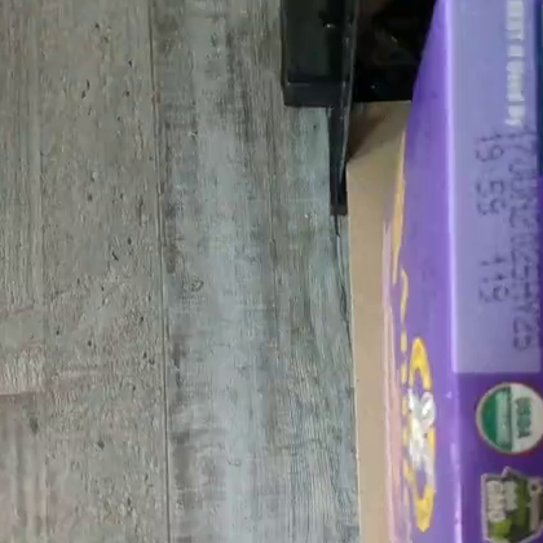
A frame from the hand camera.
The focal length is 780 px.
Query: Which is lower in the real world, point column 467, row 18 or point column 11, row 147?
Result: Point column 11, row 147
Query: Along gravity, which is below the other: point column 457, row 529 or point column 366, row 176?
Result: Point column 366, row 176
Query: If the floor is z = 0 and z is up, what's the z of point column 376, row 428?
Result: 75 millimetres
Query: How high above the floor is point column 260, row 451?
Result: 0 millimetres
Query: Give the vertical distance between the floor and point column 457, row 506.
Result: 271 millimetres
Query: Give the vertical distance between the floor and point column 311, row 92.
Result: 21 millimetres
